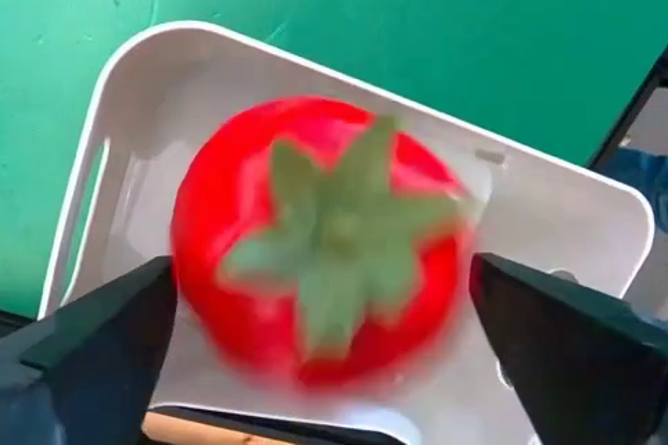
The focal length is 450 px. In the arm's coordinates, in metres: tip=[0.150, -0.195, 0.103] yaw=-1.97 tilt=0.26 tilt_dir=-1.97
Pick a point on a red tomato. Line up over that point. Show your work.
Red tomato: at (316, 246)
Going straight down, the gripper lands at: (321, 278)
Error right in the image ≈ -0.002 m
Error up in the image ≈ 0.009 m
Image right, in the arm's axes = (cos(yaw), sin(yaw)) = (cos(-1.97), sin(-1.97)) = (-0.389, -0.921)
Image up, in the arm's axes = (-sin(yaw), cos(yaw)) = (0.921, -0.389)
Move = error right * image right + error up * image up = -0.002 * (-0.389, -0.921) + 0.009 * (0.921, -0.389) = (0.009, -0.002) m
Target = tip + move = (0.150, -0.195) + (0.009, -0.002) = (0.159, -0.197) m
Distance to move = sqrt(0.009^2 + (-0.002)^2) = 0.009 m
Lined up before the move (within 0.02 m)? 0.009 < 0.02, so yes
